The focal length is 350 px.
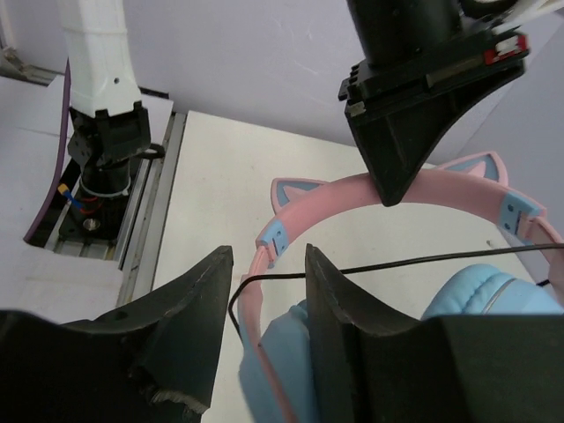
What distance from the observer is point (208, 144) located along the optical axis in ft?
2.19

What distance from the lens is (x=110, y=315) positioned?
7.5 centimetres

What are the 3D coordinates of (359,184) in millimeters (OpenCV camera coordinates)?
(60, -25, 266)

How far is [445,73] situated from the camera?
0.19 metres

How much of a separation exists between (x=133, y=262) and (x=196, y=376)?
40.0 cm

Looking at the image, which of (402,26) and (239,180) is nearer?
(402,26)

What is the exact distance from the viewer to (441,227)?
2.339 ft

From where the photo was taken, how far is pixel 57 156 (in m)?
0.49

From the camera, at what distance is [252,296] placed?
197mm

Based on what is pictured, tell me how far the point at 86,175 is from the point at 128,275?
0.15 m

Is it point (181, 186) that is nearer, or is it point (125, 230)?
point (125, 230)

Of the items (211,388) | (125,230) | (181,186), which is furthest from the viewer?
(181,186)

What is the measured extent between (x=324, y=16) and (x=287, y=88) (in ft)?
0.51

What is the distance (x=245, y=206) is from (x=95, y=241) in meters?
0.23

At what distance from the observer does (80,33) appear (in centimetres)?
34.2

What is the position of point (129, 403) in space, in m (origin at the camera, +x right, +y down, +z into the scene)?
(-0.025, 0.031, 0.057)

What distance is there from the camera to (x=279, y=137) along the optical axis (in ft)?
2.52
